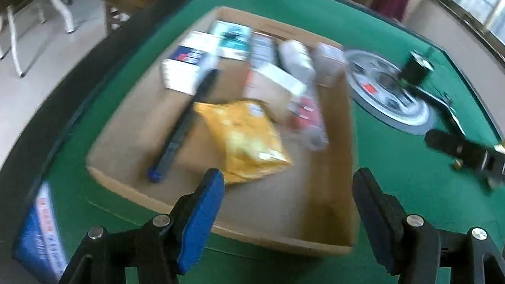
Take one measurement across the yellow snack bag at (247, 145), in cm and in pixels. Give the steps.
Physical size ~ 6.8 cm
Edges: (229, 103), (261, 177)
Apparent size = sqrt((261 - 229)**2 + (177 - 103)**2) = 81 px
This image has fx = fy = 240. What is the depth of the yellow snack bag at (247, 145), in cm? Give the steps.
Depth = focal length * physical size / apparent size = 240 * 6.8 / 81 = 20.1 cm
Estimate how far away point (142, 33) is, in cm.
28.5
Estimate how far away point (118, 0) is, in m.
0.81
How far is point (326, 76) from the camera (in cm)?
31.3
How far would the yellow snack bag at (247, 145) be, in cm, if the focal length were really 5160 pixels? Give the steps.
Depth = focal length * physical size / apparent size = 5160 * 6.8 / 81 = 433.2 cm
